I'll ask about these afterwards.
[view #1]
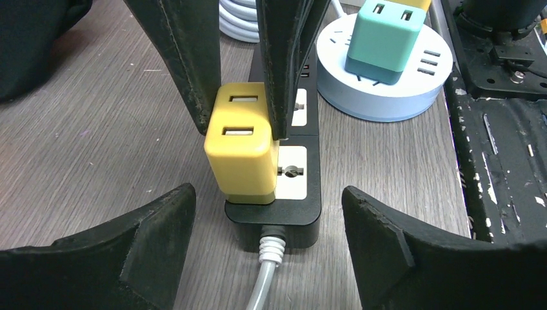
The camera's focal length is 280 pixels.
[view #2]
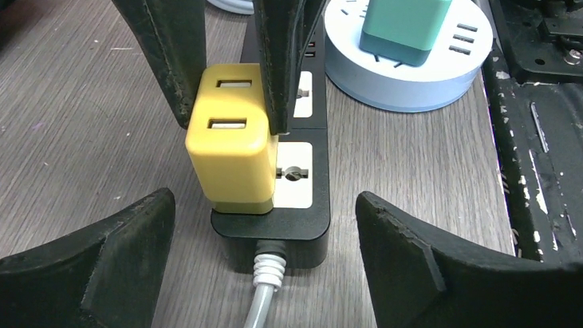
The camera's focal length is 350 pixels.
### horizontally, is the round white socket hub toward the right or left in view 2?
Right.

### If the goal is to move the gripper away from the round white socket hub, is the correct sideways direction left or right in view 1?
Left.

